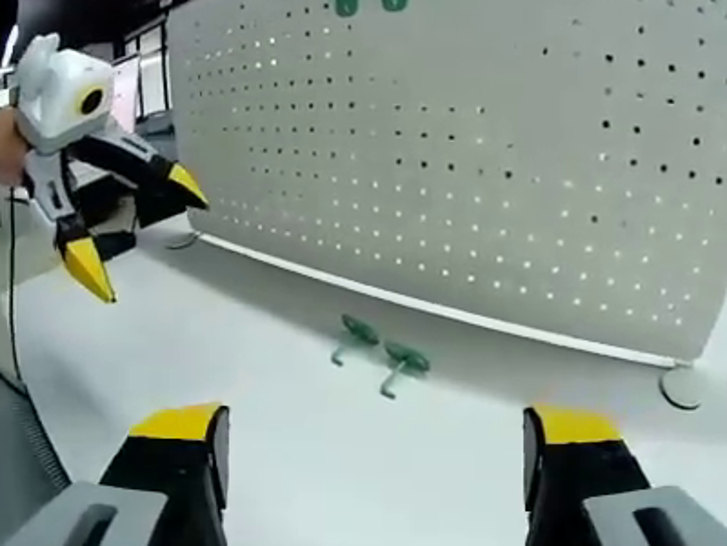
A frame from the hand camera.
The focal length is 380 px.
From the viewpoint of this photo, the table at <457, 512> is 19.9 centimeters away.
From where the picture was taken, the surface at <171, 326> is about 38.1 centimeters away.
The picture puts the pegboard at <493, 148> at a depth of 29.2 centimeters.
